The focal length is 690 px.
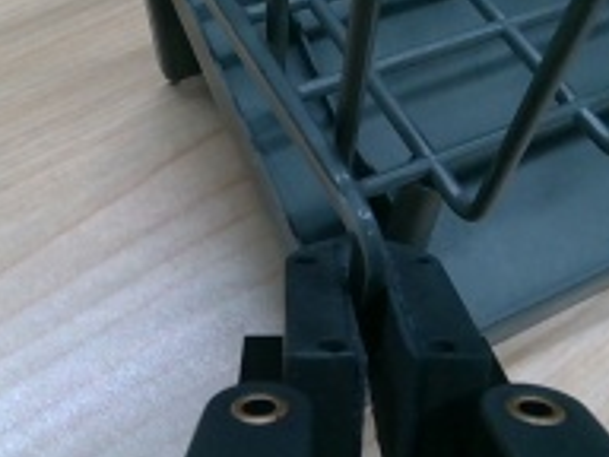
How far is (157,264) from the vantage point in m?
0.144

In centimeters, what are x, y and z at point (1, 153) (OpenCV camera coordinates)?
(-6.9, -1.7, 15.6)

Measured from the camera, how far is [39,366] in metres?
0.131

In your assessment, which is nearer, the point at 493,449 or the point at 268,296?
the point at 493,449

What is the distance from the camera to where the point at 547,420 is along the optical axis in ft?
0.219

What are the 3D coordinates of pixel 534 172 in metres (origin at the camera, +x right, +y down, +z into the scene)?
(0.041, -0.010, 0.124)

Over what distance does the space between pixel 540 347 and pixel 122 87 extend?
0.113 metres

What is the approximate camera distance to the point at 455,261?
11.5cm

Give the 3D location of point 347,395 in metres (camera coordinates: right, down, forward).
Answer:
(0.005, 0.018, 0.074)

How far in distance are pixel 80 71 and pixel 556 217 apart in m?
0.117

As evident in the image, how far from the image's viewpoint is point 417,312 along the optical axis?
81 millimetres

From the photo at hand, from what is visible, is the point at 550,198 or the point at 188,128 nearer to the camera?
the point at 550,198

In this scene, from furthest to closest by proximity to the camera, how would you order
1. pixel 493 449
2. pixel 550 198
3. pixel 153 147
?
pixel 153 147 → pixel 550 198 → pixel 493 449

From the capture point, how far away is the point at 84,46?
0.175m

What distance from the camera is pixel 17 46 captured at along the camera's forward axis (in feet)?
0.569

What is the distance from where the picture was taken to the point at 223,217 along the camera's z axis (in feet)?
0.496

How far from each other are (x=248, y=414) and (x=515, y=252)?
65mm

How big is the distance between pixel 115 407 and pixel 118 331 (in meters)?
0.016

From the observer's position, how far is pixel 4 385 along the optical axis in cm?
12.8

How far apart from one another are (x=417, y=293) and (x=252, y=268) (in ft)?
0.212

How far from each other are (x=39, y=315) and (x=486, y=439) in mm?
100

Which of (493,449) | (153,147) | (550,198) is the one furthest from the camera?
(153,147)

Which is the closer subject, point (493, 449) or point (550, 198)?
point (493, 449)
